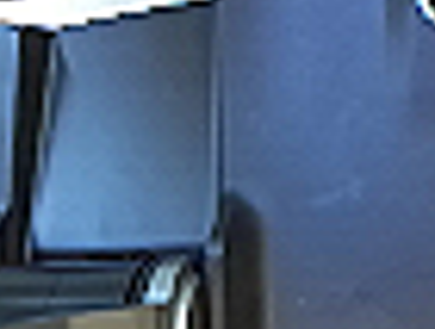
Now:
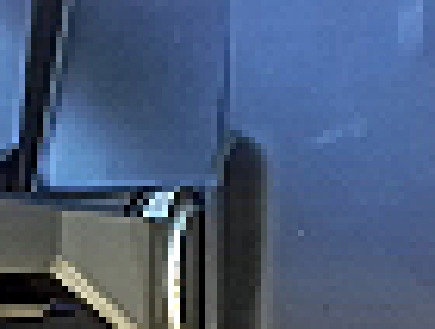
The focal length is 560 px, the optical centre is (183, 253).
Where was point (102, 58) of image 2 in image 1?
[91, 115]
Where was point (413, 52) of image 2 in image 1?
[408, 115]
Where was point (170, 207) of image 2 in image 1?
[174, 288]
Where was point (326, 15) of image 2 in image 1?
[318, 77]
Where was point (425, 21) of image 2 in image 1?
[419, 83]
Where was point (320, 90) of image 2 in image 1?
[316, 153]
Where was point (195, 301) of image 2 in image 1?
out of view
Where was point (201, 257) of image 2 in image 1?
out of view
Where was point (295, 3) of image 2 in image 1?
[286, 64]
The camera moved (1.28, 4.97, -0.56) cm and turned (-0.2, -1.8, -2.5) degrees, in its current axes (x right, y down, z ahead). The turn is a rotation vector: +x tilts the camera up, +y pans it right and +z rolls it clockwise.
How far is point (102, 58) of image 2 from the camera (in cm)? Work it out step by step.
Match in image 1: (91, 115)
Lens distortion: small
Corrected for the turn = (91, 115) rotated by (0.2, 1.8, 2.5) degrees = (115, 110)
Parallax in y = 110 - 58 = 52 px
Pixels from centre = 110 - 253 = -143 px
Depth = (focal length × move down - pixels from centre × move ahead) / parallax = (560 × 4.97 - (-143) × (-0.56)) / 52 = (2783.2 - 80.08) / 52 = 2703.12 / 52 = 52.0 cm
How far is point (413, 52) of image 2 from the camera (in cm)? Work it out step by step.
Match in image 1: (408, 115)
Lens distortion: small
Corrected for the turn = (408, 115) rotated by (0.2, 1.8, 2.5) degrees = (435, 122)
Parallax in y = 122 - 52 = 70 px
Pixels from centre = 122 - 253 = -131 px
Depth = (focal length × move down - pixels from centre × move ahead) / parallax = (560 × 4.97 - (-131) × (-0.56)) / 70 = (2783.2 - 73.36) / 70 = 2709.84 / 70 = 38.7 cm
